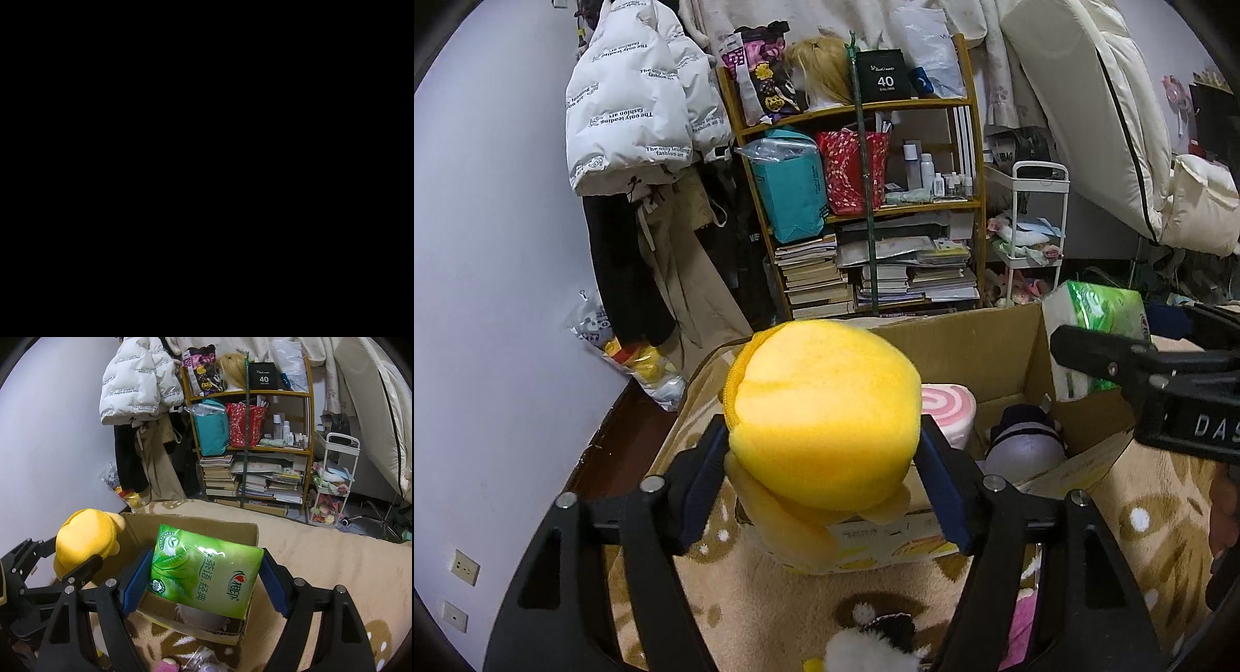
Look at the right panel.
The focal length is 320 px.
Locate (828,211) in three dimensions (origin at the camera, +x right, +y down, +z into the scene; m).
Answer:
(0.015, -0.368, 0.894)

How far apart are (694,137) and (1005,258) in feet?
2.988

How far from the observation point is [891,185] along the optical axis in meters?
0.983

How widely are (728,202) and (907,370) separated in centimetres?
103.3

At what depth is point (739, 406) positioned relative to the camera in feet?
0.325

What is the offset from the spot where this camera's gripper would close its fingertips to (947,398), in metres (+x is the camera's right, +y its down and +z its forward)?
(0.101, 0.014, 0.108)

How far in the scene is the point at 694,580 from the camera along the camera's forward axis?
7.99 inches

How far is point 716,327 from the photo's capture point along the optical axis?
39.56 inches

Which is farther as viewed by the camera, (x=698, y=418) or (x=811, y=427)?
(x=698, y=418)

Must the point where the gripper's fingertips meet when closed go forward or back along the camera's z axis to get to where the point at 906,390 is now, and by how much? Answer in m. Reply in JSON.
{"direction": "back", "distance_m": 0.021}

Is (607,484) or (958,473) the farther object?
(607,484)

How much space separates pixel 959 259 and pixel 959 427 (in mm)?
881

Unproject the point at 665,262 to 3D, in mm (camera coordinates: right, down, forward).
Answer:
(-452, -213, 819)

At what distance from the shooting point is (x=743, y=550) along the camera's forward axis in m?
0.224

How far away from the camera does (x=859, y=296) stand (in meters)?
1.048

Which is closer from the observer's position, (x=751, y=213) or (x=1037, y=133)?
(x=1037, y=133)

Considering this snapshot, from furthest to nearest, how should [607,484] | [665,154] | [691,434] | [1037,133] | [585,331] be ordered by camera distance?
[607,484], [585,331], [1037,133], [665,154], [691,434]

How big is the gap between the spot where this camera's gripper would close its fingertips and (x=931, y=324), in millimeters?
142

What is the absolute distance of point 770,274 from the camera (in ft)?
3.355

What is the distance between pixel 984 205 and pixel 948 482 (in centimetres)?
97.3

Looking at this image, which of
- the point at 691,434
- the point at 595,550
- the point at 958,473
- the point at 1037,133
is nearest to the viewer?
the point at 595,550

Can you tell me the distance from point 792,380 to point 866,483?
42 millimetres

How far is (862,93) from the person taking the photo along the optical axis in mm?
679

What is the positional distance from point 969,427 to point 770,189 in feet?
2.564

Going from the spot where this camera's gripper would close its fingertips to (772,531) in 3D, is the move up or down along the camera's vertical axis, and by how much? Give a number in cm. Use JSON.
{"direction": "down", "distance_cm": 2.6}

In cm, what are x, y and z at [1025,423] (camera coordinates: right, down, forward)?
(15.7, 6.7, 20.4)

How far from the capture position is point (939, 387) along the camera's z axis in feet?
0.822
